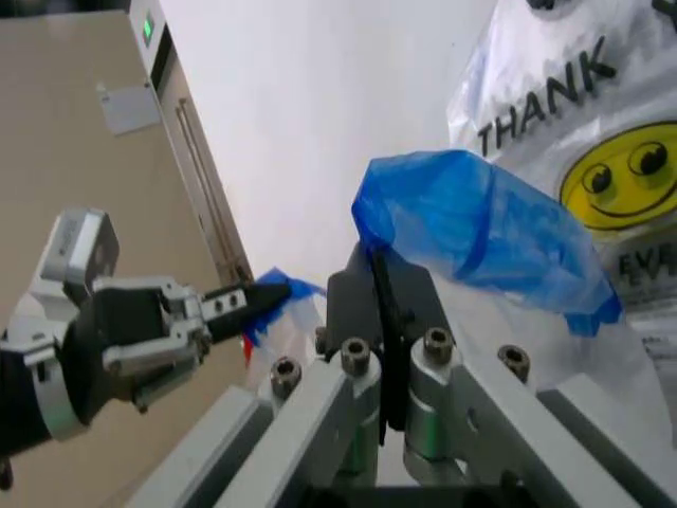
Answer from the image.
From the lens, the surface at 435,83 is about 44.2 centimetres away.
The z-distance from the camera to the surface at 648,103 is 26.5 centimetres.
Depth comparison of the surface at 313,120 and the surface at 670,389: the farther is the surface at 313,120.
From where the picture was taken, the surface at 148,264 is about 182.3 centimetres away.
Taking depth into account, the surface at 435,83 and the surface at 313,120 are 23.7 centimetres apart.
The surface at 582,194 sits 30.9 centimetres from the camera.
Measured point to point, the surface at 148,264 and the surface at 514,110 are 189.5 centimetres apart.
The z-distance from the camera to the surface at 514,110 is 34.5 centimetres.
